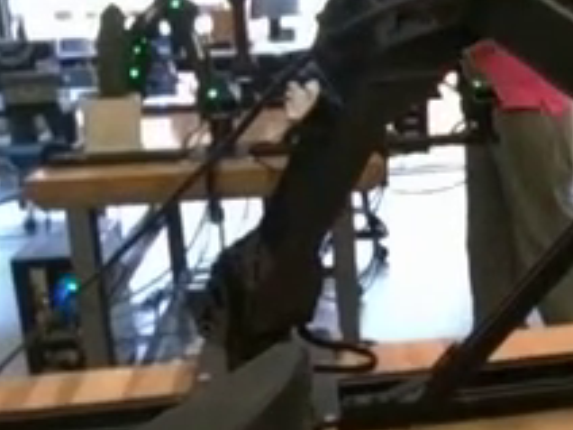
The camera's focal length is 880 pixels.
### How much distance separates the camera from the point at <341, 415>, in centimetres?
72.5

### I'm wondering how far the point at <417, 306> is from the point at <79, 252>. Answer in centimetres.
131.6

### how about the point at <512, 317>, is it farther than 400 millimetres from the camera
Yep

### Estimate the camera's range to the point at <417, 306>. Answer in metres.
3.013

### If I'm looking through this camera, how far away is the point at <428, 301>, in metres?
3.065

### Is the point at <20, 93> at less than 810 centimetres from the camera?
Yep

